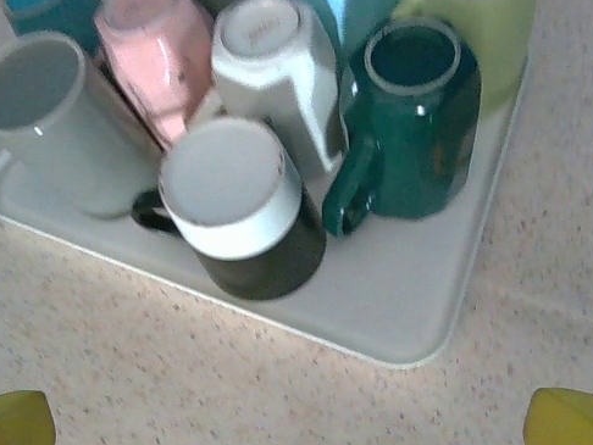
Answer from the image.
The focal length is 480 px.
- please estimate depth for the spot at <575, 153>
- About 33.0 centimeters from the camera.
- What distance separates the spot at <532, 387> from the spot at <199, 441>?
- ~20.4 centimeters
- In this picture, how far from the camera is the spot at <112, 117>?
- I'd estimate 29.7 centimeters.
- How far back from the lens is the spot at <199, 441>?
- 29.4 centimeters or so.
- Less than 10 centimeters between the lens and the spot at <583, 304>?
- nope
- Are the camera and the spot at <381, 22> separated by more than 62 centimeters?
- nope
